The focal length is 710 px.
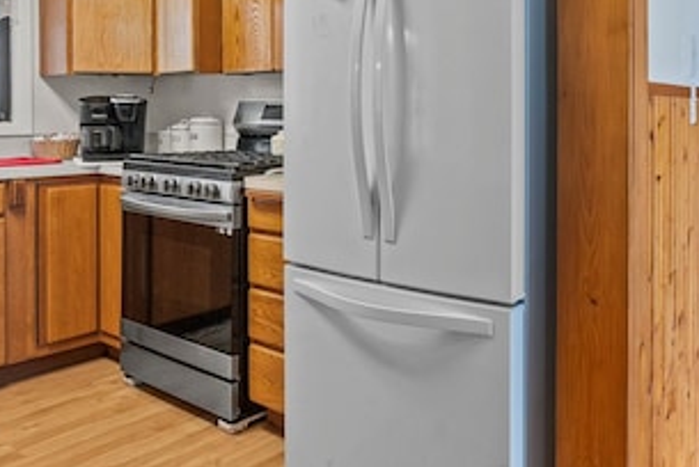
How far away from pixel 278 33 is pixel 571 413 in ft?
7.39

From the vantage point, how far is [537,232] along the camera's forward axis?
1.62m

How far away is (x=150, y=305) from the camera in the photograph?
306cm

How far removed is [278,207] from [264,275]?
10.2 inches

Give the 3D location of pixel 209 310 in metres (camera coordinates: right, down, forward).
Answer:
(-0.49, 0.26, 2.74)

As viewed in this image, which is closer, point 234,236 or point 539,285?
point 539,285

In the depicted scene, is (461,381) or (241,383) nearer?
(461,381)

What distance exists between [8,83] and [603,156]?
3348 mm

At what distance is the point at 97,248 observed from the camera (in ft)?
11.3

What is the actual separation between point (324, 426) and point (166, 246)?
3.90 ft

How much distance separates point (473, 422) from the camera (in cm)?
167

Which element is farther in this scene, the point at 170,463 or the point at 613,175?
the point at 170,463

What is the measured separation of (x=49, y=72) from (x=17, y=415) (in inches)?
67.9

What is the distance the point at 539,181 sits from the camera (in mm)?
1609

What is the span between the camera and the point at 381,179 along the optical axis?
1.74 metres

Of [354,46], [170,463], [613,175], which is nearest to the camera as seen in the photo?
[613,175]

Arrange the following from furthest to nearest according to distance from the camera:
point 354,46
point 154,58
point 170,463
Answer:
point 154,58 → point 170,463 → point 354,46

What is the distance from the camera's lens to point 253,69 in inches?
133

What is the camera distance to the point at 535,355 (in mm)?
1652

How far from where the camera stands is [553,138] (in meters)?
1.64

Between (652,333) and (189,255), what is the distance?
5.85ft

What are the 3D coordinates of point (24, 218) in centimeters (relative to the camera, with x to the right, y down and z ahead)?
(-134, -8, 325)

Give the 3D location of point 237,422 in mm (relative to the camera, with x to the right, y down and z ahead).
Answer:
(-374, 649, 2714)
